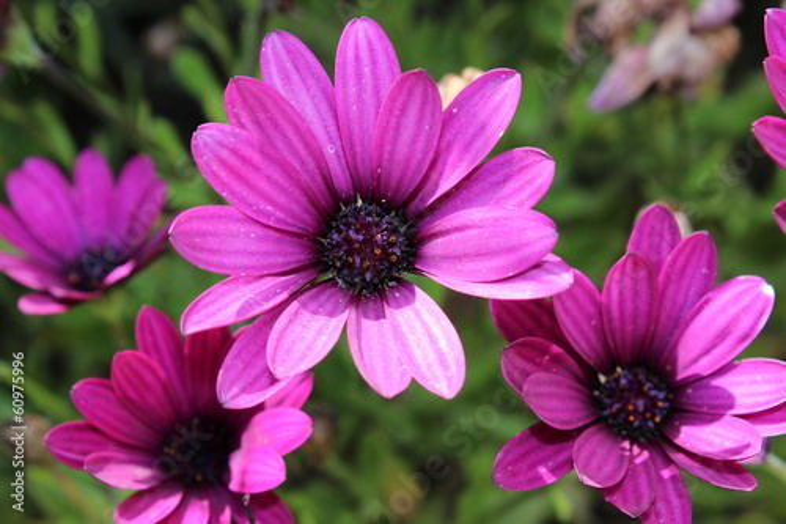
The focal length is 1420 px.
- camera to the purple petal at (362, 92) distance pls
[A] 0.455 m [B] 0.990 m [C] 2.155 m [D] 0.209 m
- D
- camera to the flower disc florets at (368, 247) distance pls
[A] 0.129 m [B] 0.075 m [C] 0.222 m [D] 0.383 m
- C
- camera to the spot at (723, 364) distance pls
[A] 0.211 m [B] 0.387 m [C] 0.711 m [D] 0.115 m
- A
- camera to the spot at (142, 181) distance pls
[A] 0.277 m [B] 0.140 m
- A
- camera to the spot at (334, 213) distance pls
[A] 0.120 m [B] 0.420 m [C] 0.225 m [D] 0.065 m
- C
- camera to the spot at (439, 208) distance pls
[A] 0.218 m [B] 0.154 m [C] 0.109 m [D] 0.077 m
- A
